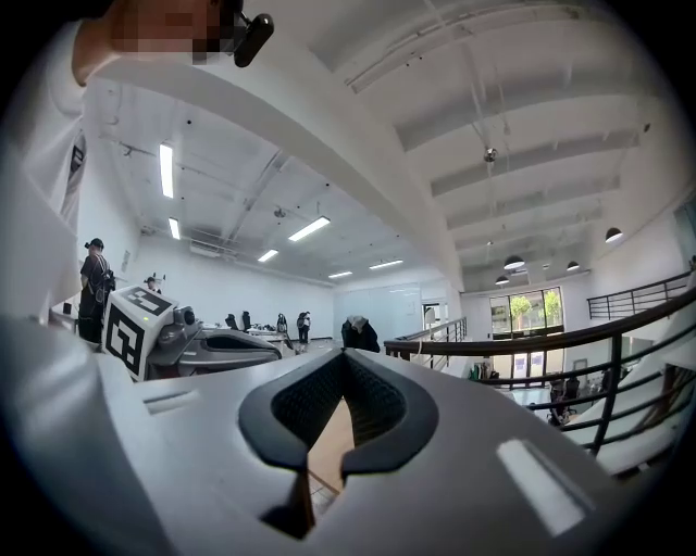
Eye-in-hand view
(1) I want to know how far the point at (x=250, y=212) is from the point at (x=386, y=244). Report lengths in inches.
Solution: 157.5 in
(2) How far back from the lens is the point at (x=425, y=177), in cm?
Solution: 252.1 cm
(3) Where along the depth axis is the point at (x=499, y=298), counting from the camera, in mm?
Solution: 4351 mm
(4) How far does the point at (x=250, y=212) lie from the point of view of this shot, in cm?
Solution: 320.1 cm
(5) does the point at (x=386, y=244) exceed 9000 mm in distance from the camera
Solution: No
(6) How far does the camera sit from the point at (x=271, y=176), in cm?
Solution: 228.1 cm
